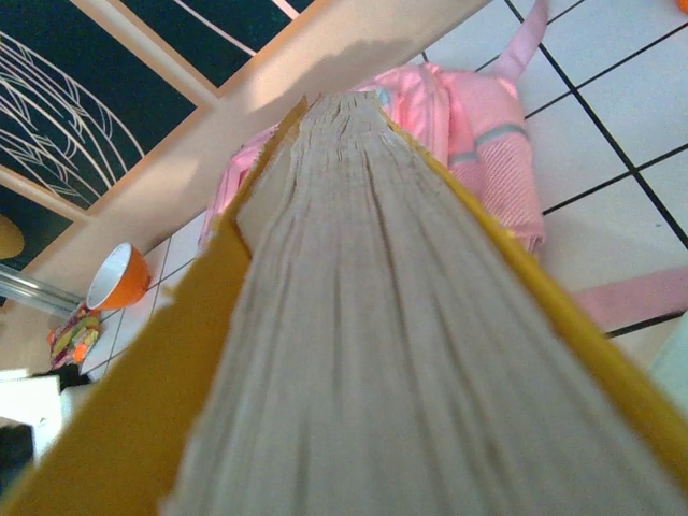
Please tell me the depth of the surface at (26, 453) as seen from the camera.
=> Around 26.1 cm
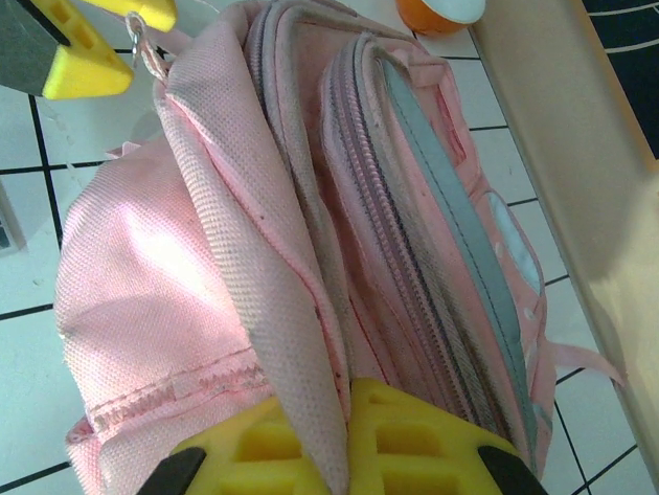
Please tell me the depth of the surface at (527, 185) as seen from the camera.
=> Around 50.8 cm
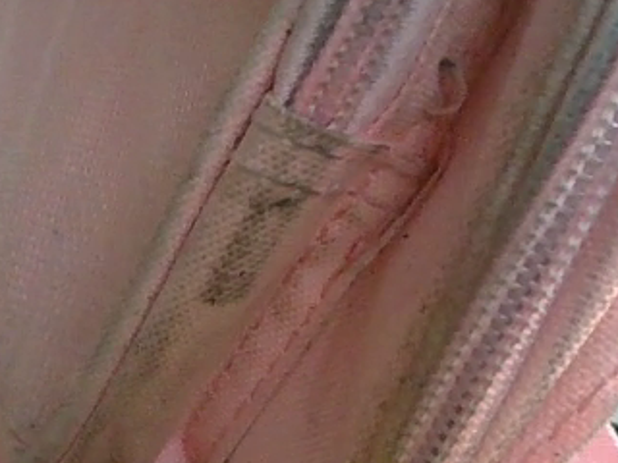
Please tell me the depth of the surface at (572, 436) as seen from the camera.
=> Around 7.2 cm
